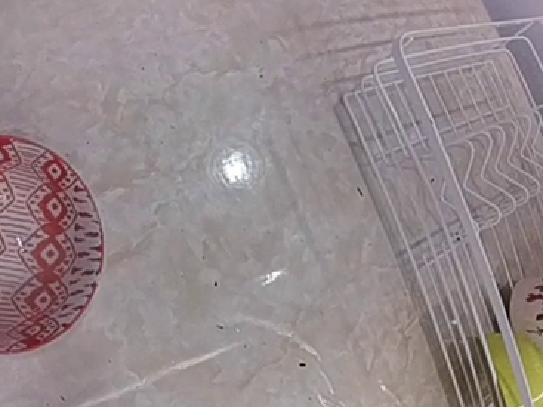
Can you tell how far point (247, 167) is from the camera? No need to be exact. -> 0.42 m.
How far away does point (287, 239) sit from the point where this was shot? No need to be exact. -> 0.43 m.
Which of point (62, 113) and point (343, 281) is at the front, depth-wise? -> Point (62, 113).
